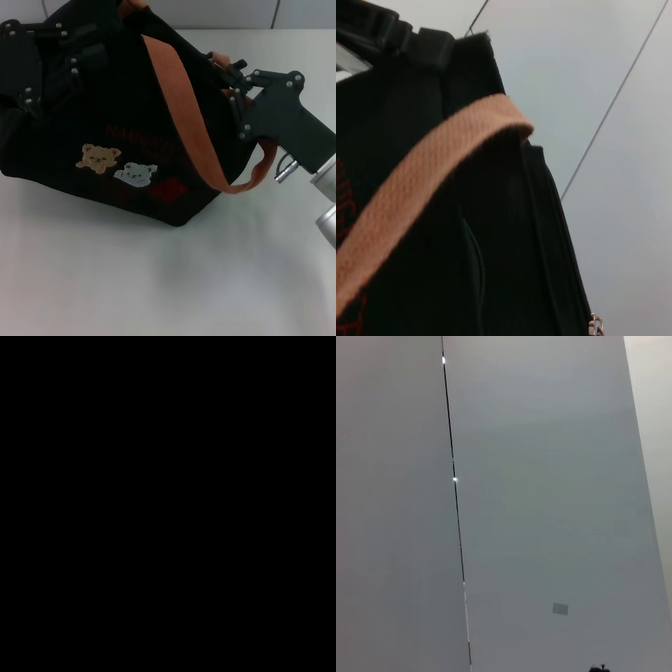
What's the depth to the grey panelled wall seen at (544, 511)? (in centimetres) 90.2 centimetres
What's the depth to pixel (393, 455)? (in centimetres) 73.2 centimetres
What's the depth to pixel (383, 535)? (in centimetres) 66.7 centimetres
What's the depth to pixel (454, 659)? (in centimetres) 83.0 centimetres
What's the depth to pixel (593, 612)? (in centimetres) 84.9 centimetres
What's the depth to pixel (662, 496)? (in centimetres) 162.3 centimetres
